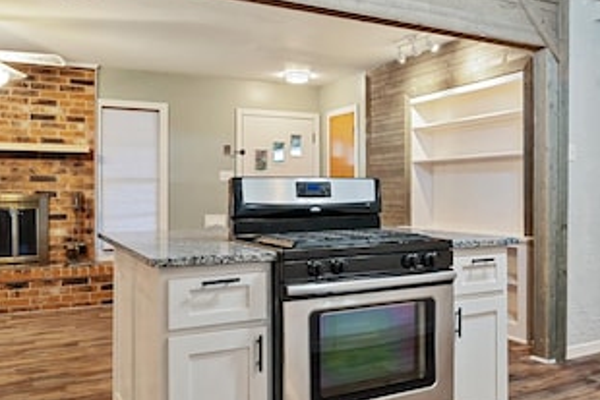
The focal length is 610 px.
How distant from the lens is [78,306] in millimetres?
6190

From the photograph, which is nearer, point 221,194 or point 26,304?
point 26,304

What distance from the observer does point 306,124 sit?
754 centimetres

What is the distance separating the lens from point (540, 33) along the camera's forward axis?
150 inches

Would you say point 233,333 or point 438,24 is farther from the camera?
point 438,24

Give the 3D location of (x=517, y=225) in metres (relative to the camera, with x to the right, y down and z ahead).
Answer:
(1.73, 0.20, 4.65)

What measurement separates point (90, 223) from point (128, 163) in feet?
2.45

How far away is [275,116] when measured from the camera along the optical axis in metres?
7.38

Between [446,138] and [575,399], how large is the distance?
2.88 metres

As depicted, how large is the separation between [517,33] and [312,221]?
195cm

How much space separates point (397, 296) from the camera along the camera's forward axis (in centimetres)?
244

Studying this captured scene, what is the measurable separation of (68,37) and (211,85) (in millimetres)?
1914

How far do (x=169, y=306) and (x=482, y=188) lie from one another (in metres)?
3.61

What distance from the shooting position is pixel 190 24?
194 inches

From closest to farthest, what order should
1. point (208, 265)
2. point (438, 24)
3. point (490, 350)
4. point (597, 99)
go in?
point (208, 265) < point (490, 350) < point (438, 24) < point (597, 99)

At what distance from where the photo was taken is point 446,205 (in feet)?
18.2

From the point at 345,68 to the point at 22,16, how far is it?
9.80 feet

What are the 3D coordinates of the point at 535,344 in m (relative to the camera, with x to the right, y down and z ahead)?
(1.60, 0.98, 3.96)

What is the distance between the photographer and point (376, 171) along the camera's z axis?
6.29 m

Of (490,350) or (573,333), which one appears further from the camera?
(573,333)

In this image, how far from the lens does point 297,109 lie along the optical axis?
295 inches

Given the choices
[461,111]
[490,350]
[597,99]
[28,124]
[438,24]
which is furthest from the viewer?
[28,124]

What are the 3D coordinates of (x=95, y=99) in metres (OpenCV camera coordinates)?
(-2.08, -1.04, 6.62)
